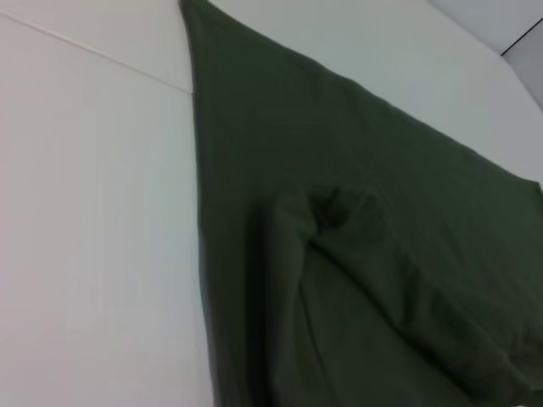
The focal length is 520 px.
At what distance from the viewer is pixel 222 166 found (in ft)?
1.029

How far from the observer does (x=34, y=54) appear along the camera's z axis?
277mm

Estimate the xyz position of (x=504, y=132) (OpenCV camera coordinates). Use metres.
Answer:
(0.346, -0.108, 0.758)

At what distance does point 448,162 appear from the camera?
1.800 feet

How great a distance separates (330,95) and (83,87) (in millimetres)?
247

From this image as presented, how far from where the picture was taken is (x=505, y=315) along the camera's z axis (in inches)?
16.30

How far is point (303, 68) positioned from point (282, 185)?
0.176 m

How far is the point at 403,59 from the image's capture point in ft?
2.226

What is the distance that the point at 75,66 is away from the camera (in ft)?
0.954

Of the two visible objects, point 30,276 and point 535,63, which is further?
point 535,63

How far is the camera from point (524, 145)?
78.3cm

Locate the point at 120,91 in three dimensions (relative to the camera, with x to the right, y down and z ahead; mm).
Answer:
(-84, -67, 301)

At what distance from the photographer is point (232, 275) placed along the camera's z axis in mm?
263

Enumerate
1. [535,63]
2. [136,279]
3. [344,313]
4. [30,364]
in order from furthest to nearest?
1. [535,63]
2. [344,313]
3. [136,279]
4. [30,364]

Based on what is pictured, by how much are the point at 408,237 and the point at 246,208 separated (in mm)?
156

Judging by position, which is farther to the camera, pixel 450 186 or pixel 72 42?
pixel 450 186

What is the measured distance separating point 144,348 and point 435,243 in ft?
0.917

